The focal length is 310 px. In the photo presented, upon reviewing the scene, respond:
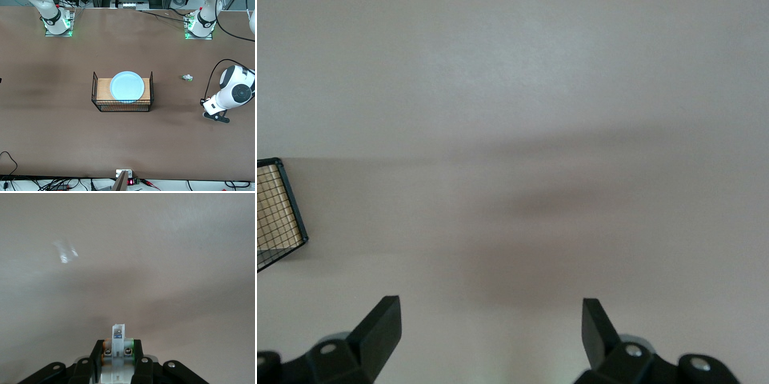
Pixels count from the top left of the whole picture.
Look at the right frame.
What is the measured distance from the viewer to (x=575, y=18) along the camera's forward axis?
0.429 metres

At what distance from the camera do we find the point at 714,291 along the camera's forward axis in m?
0.538

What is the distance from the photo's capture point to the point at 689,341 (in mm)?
572

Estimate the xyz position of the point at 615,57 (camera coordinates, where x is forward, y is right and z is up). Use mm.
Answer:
(440, 144, 195)

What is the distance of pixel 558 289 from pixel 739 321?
0.329 meters

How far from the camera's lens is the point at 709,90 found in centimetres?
44.4

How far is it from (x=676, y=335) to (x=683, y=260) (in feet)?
0.516

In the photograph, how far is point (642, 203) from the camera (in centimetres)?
50.1

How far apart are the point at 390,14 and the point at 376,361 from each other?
1.557ft

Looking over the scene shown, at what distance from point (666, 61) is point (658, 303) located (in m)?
0.406

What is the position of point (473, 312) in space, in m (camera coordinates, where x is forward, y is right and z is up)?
(0.587, -0.079, -0.226)

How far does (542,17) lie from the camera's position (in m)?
0.431

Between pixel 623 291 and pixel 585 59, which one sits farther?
pixel 623 291

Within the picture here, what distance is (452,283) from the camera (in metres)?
0.571

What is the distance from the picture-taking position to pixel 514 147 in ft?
1.598

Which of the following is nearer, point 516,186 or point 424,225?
point 516,186
